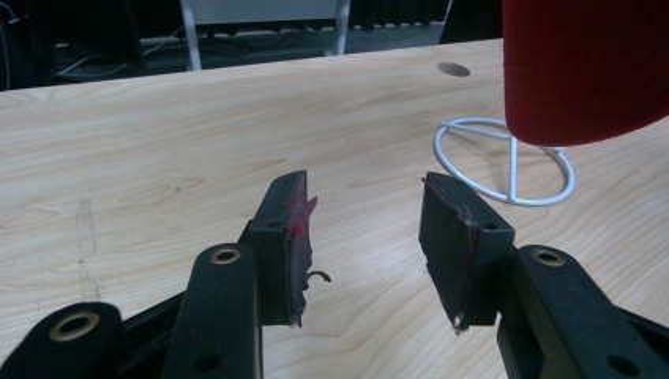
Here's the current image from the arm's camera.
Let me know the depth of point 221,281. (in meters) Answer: The depth is 0.065 meters.
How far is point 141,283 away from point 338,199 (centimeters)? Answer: Around 14.8 centimeters.
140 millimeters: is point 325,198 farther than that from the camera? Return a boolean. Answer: True
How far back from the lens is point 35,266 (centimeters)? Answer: The depth is 20.6 centimeters.
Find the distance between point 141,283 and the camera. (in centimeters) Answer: Roughly 20.5 centimeters from the viewpoint.
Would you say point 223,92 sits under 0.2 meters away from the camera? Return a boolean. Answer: False
